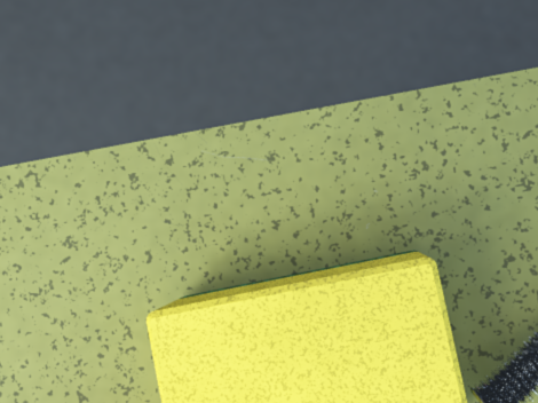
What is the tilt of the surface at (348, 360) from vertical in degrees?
Approx. 90°
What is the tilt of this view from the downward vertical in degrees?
Approx. 10°
